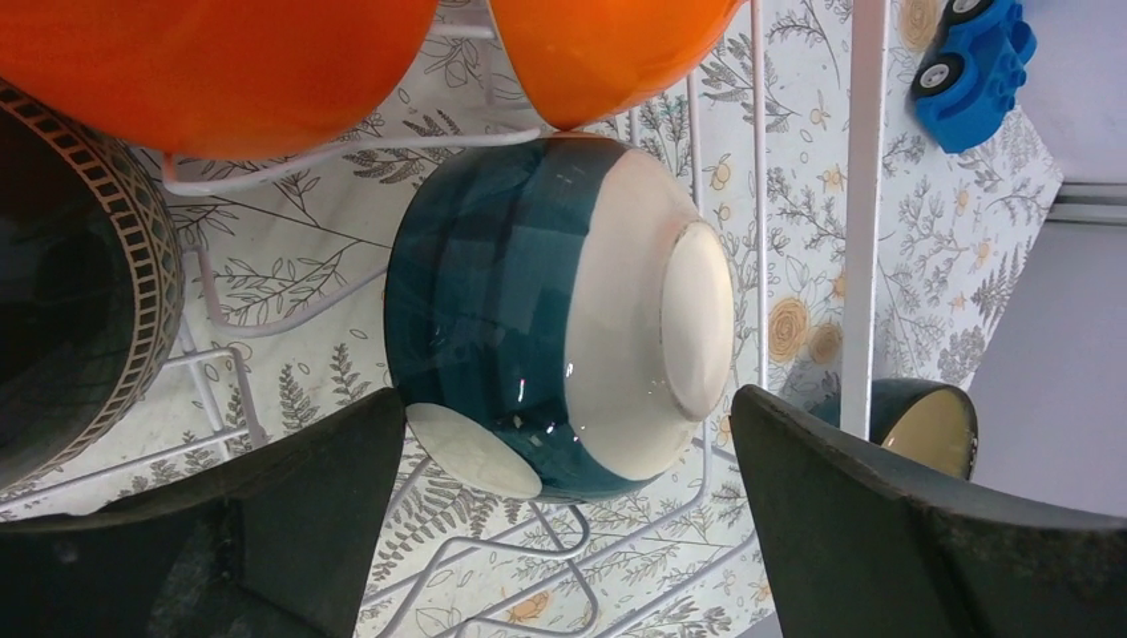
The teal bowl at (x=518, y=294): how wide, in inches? 3.8 inches
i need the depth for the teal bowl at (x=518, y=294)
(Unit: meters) 0.127 meters
